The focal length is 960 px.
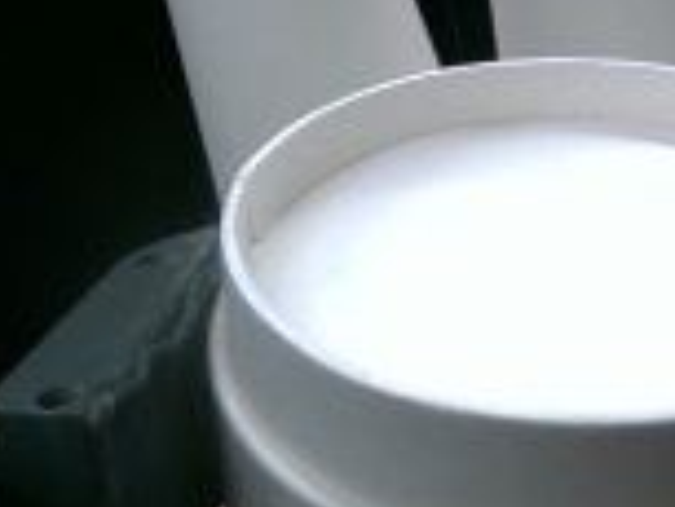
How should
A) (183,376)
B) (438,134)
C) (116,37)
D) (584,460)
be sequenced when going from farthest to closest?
(116,37)
(438,134)
(183,376)
(584,460)

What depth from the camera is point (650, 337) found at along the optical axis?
0.253ft

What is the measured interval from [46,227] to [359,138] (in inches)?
55.07

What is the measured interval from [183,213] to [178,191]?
0.121ft

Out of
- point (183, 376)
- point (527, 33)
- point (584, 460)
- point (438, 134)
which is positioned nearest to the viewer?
point (584, 460)

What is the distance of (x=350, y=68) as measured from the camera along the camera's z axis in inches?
10.57

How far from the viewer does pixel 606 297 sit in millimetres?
82

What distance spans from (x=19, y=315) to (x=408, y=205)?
4.576ft

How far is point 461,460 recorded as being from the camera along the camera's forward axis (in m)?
0.064

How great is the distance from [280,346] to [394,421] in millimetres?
11

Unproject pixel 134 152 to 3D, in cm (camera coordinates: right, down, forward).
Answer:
(-30.8, -15.8, 154.7)

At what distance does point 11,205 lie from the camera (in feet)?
4.597

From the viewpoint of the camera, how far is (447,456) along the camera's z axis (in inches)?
2.54

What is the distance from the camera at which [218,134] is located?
0.288 meters

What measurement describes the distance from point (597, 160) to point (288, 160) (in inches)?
1.28

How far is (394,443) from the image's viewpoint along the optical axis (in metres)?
0.067

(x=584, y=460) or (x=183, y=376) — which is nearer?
(x=584, y=460)

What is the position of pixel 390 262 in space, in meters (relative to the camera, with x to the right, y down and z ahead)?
(0.005, 0.001, 0.089)

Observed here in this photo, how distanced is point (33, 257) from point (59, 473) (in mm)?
1412

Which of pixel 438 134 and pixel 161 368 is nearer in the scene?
pixel 161 368

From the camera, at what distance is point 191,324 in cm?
8.6

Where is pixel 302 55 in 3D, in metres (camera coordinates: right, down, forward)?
(-0.009, -0.054, 0.265)
